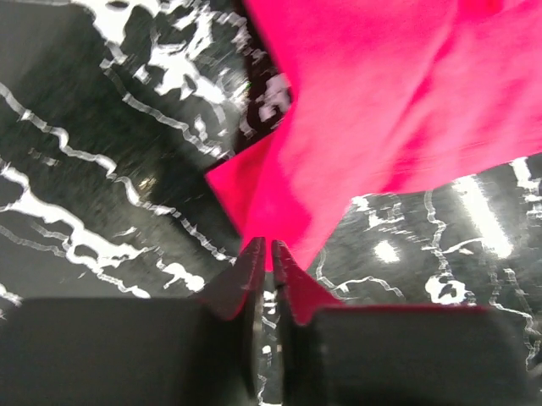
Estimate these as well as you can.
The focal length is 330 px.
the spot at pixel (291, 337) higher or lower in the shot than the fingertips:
lower
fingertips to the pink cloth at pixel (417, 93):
117 millimetres
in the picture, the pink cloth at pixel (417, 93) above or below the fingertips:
above
